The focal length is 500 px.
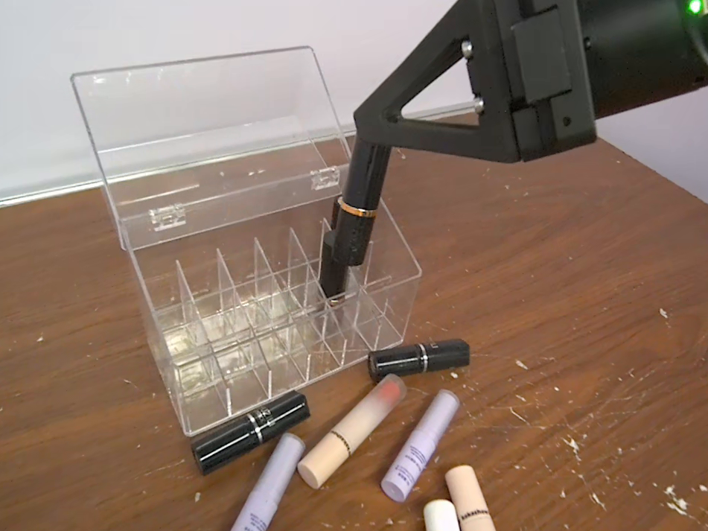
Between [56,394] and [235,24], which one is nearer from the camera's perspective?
[56,394]

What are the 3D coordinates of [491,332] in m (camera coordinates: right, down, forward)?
(0.114, 0.053, 0.422)

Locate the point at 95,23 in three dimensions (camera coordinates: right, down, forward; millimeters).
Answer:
(-234, -204, 451)

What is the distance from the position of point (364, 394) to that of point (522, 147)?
214 mm

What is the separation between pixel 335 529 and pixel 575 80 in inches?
9.82

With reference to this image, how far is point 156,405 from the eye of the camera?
33.5 centimetres

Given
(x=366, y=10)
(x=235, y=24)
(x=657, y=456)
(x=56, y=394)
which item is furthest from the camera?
(x=366, y=10)

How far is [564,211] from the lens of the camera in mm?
569

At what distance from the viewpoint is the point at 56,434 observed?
312 mm

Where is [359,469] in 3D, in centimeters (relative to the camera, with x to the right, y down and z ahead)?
(0.3, 12.2, 31.9)

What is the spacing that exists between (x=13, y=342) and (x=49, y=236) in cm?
11.5

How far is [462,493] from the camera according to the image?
30.1 cm

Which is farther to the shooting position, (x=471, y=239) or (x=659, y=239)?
(x=659, y=239)

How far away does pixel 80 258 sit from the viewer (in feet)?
1.394

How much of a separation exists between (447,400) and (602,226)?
320 mm

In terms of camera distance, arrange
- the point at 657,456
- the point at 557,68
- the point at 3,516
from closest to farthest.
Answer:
1. the point at 557,68
2. the point at 3,516
3. the point at 657,456

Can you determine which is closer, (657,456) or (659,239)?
(657,456)

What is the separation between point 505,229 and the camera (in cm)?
52.8

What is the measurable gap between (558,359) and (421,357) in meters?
0.124

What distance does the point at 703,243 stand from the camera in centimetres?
55.9

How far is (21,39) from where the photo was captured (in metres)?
0.429

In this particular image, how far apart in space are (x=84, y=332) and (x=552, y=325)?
0.380 meters

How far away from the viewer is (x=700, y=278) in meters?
0.515
